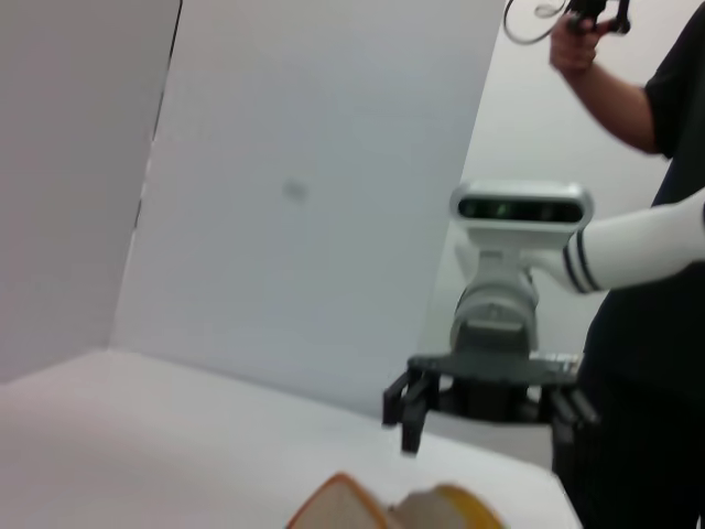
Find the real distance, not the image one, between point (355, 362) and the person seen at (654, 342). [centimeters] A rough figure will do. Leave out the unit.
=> 36
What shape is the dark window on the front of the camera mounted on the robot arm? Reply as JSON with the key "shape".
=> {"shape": "elongated rounded rectangle"}
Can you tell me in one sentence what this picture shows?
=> A white robot arm with a dark gripper hangs over a white surface with pale panels behind it, while a person in dark clothes stands at the right holding up a black device with a cable.
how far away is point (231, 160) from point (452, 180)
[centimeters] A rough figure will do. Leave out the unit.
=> 27
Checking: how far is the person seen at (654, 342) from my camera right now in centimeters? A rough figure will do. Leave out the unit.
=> 81
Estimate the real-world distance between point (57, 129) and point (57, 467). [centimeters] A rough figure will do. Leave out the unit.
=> 32
